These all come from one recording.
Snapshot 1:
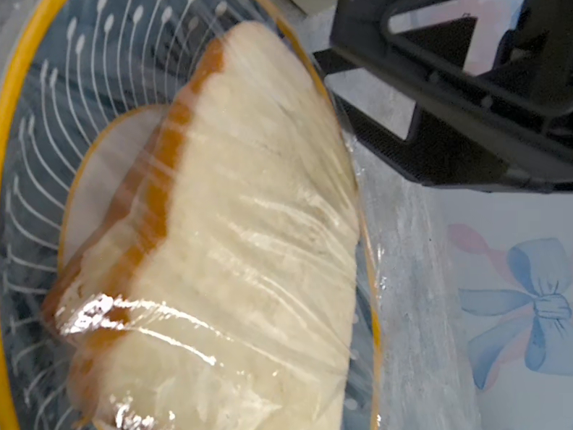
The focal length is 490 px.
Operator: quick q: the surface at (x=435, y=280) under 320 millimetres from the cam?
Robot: No
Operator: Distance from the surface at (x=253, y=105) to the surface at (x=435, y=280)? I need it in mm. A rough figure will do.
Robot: It comes to 414 millimetres.
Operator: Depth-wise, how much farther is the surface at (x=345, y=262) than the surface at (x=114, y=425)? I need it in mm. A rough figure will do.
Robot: It's 84 millimetres deeper.
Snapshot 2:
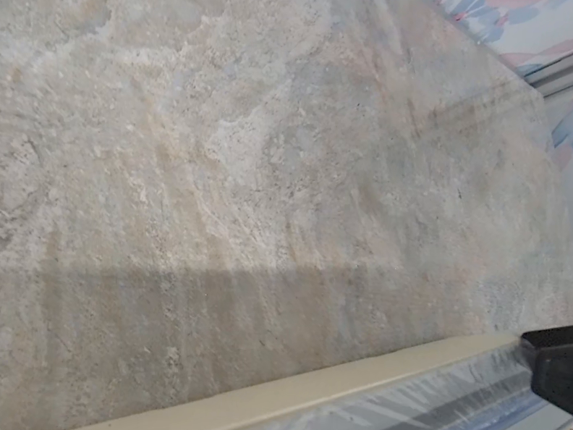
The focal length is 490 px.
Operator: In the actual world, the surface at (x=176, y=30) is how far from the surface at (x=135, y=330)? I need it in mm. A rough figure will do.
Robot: They're about 130 millimetres apart.
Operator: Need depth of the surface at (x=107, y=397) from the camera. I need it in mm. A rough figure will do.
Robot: About 148 millimetres.
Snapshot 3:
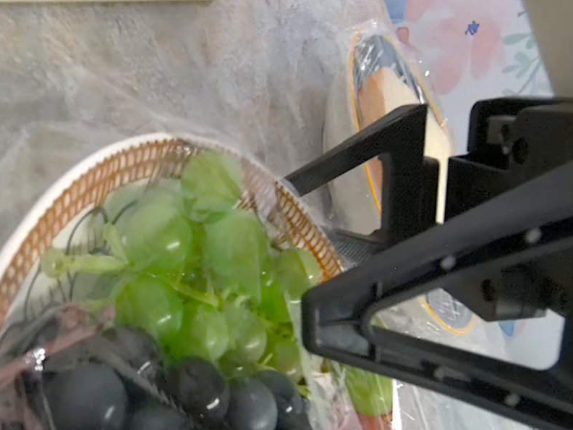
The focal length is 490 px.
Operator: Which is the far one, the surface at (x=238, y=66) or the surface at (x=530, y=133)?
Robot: Farther: the surface at (x=238, y=66)
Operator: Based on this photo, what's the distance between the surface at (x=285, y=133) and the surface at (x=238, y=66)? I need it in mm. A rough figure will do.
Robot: I get 48 millimetres.
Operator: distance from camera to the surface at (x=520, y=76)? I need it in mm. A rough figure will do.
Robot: The camera is 631 millimetres from the surface at (x=520, y=76).
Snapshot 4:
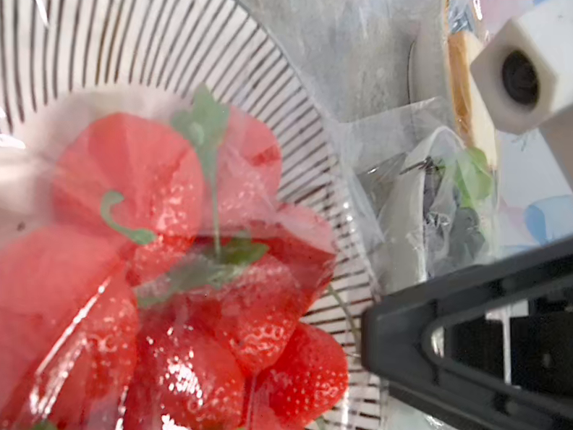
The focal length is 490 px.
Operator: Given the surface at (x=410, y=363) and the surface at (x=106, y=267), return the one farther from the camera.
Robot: It's the surface at (x=410, y=363).
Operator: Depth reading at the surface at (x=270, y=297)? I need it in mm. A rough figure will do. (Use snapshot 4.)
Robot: Depth: 125 millimetres.
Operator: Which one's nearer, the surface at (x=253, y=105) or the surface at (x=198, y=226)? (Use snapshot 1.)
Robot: The surface at (x=198, y=226) is nearer.
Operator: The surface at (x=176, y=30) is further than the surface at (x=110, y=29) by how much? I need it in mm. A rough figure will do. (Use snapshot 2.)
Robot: Looks like 32 millimetres.
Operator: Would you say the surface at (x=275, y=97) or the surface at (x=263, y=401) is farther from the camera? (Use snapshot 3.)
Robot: The farther one is the surface at (x=275, y=97).
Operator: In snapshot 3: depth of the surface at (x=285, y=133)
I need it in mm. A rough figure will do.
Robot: Depth: 311 millimetres.
